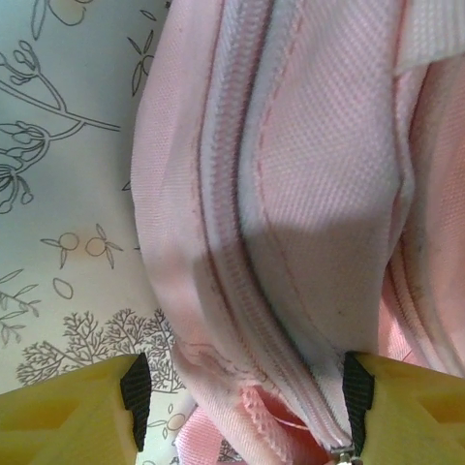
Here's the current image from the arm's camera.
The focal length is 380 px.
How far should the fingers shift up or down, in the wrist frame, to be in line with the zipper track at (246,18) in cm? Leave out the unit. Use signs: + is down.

-7.7

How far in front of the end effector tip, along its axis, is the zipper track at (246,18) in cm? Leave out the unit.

1.3

